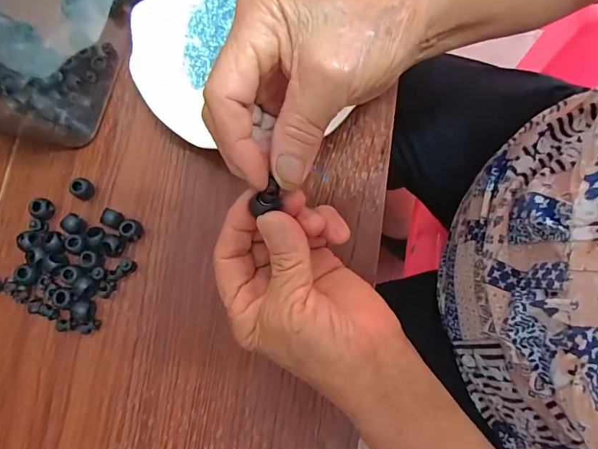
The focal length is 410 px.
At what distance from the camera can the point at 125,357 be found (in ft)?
0.931

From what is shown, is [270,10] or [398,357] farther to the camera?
[398,357]

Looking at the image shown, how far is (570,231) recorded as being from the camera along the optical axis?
24.0cm

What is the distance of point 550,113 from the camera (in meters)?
0.363

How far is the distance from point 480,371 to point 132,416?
0.263 m

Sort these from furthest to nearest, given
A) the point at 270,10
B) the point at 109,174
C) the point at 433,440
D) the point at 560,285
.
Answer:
the point at 109,174
the point at 560,285
the point at 433,440
the point at 270,10

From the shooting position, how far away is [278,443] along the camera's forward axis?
0.266 m

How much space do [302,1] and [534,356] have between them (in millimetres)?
252

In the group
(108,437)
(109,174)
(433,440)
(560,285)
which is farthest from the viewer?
(109,174)

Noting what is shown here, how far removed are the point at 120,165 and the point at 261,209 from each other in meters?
0.170

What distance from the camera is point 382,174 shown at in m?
0.302

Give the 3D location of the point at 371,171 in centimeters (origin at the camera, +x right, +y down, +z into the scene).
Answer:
(5.3, -3.9, 30.4)

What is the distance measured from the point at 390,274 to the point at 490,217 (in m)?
0.494

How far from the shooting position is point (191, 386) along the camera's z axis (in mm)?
276

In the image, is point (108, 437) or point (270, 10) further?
point (108, 437)

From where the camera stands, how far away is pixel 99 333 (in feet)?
0.942

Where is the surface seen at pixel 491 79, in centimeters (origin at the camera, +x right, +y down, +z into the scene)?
(19.7, -14.8, 43.0)

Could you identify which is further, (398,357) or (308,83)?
(398,357)

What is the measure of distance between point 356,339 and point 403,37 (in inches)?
5.66

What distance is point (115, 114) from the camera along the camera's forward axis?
12.98 inches

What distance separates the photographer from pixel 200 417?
0.271 meters

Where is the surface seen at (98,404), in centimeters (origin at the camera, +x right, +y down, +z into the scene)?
(-13.6, 12.2, 27.6)

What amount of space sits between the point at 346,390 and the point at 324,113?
0.135 metres
